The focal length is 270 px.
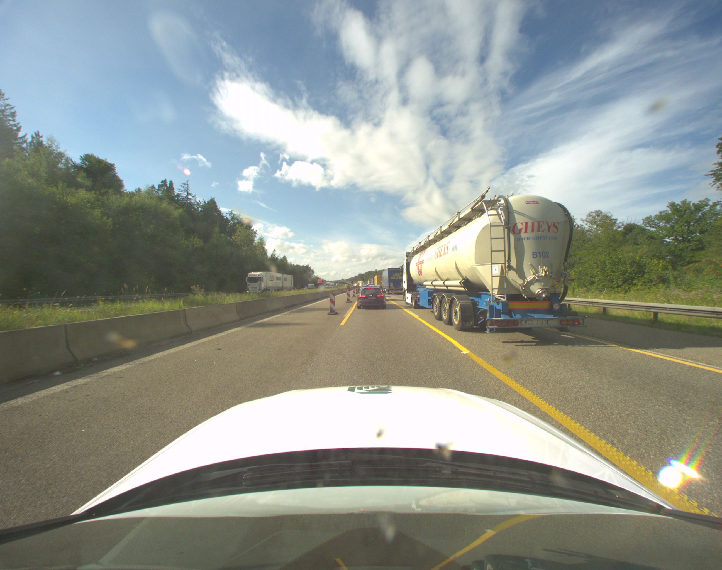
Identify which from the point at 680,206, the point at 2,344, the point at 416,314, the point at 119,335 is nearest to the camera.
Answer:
the point at 2,344

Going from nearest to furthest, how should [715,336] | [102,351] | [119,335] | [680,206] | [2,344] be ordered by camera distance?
1. [2,344]
2. [102,351]
3. [119,335]
4. [715,336]
5. [680,206]

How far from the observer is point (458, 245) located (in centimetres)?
830

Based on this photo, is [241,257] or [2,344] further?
[241,257]

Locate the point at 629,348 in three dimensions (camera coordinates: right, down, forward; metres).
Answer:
(5.90, 1.44, 6.06)

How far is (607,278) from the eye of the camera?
1927 centimetres

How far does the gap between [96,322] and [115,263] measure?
33647 millimetres

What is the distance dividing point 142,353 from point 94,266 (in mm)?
30141

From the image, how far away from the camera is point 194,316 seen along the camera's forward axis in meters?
9.52

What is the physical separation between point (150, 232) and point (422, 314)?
1429 inches

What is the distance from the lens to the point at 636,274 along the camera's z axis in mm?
18616

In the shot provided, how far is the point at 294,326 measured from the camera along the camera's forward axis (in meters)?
10.3

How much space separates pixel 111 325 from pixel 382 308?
1306cm

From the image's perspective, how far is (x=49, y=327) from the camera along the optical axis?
5276 mm

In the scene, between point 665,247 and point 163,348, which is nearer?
point 163,348

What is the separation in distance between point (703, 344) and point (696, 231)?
90.0m

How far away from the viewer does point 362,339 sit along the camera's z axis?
7.65m

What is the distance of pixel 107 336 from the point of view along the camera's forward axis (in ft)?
20.9

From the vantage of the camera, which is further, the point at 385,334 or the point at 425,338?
the point at 385,334

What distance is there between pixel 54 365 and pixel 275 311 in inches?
467

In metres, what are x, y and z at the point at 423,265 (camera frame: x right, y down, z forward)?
(2.91, -0.90, 13.60)

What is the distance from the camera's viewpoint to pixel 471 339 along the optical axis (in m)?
7.36

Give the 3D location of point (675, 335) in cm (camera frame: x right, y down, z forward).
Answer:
(835, 140, 729)
